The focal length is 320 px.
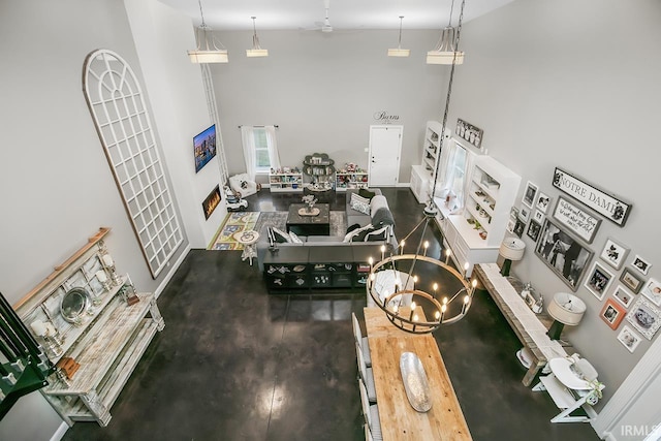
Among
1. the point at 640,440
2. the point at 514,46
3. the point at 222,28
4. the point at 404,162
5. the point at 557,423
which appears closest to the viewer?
the point at 640,440

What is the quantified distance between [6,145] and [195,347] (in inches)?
136

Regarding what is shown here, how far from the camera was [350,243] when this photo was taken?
6238 millimetres

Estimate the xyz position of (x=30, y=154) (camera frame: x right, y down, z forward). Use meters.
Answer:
(-3.22, -0.71, 3.39)

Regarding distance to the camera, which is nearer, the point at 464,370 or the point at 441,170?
the point at 464,370

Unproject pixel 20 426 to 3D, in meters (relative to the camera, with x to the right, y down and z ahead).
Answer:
(-3.25, 2.15, 3.30)

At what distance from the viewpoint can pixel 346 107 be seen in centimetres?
920

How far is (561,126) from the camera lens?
14.0ft

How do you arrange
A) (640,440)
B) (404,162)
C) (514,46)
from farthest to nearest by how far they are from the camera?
(404,162) → (514,46) → (640,440)

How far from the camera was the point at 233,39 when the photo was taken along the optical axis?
27.3 feet

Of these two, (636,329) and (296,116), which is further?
(296,116)

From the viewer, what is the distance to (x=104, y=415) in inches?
153

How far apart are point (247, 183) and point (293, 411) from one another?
7.20m

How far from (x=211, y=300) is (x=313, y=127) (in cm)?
583

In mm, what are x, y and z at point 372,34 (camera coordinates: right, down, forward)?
(1105, -4913, 8344)

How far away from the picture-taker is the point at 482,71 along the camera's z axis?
637cm

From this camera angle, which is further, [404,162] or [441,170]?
[404,162]

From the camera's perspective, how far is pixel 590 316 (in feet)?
13.0

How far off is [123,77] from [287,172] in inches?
215

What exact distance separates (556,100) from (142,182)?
6.49 m

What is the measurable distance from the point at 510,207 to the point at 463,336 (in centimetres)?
235

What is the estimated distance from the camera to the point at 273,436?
3.83m

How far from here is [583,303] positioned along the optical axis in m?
3.98
